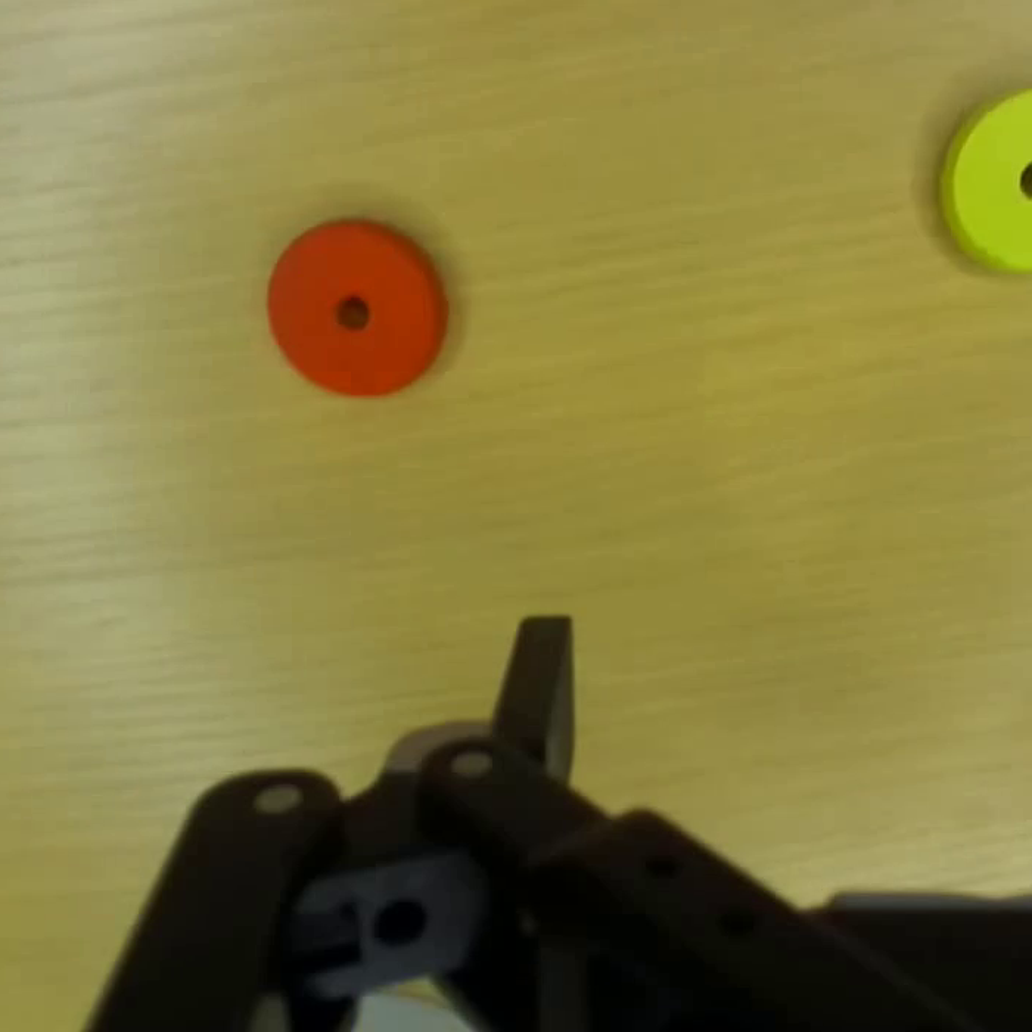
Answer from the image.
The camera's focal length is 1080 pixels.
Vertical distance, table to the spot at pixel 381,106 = 0.0 centimeters
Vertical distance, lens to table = 24.1 centimeters
